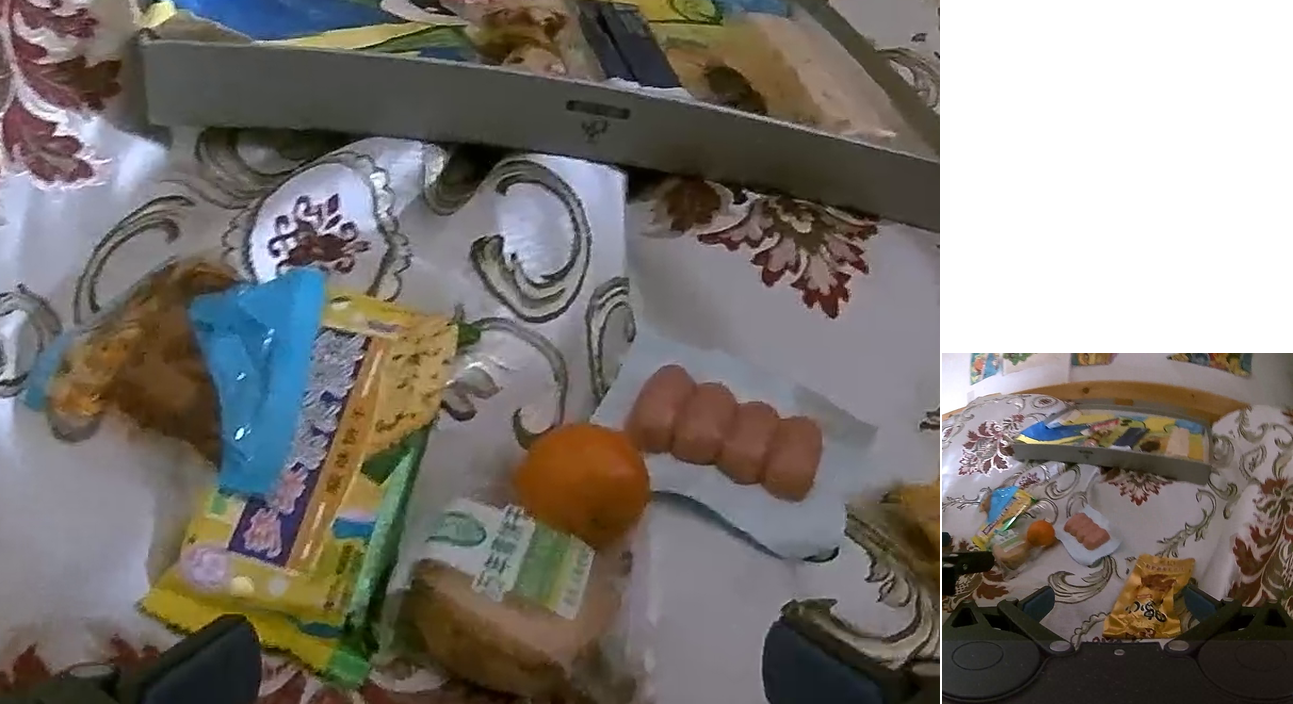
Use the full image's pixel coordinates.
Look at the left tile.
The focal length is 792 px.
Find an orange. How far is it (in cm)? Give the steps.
Location: (580, 478)
Edge pixels: (529, 448), (644, 510)
Apparent span = √((644 − 529)² + (510 − 448)²) = 131 px
True span ≈ 3.7 cm
Distance = focal length × true span / apparent span = 792 × 3.7 / 131 = 22.4 cm
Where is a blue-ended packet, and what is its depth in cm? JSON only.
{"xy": [253, 372], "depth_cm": 20.3}
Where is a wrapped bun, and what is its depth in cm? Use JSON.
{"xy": [506, 599], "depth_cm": 17.7}
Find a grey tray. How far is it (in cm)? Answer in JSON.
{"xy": [401, 104], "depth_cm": 26.8}
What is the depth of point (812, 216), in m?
0.300
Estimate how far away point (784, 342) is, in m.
0.279
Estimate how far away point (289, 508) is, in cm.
19.4
